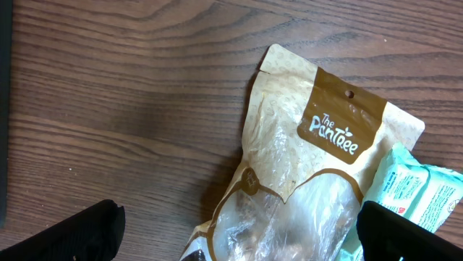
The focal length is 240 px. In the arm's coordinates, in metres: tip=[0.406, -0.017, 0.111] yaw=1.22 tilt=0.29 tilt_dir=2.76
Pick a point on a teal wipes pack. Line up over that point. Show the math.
Teal wipes pack: pixel (415, 188)
Spot straight below the gripper: (229, 147)
Offset right in the picture ≈ 0.144 m
Offset up in the picture ≈ -0.022 m
Picture right, in the arm's axes = (cos(yaw), sin(yaw)) = (cos(1.22), sin(1.22)) = (0.344, 0.939)
Picture up, in the arm's axes = (-sin(yaw), cos(yaw)) = (-0.939, 0.344)
Move = offset right × picture right + offset up × picture up = 0.144 × (0.344, 0.939) + (-0.022) × (-0.939, 0.344) = (0.070, 0.128) m
Goal = tip + move = (0.406, -0.017) + (0.070, 0.128) = (0.476, 0.111) m
Distance to move = √(0.070² + 0.128²) = 0.146 m
Lined up already (within 0.02 m)? 0.146 ≥ 0.02, so no
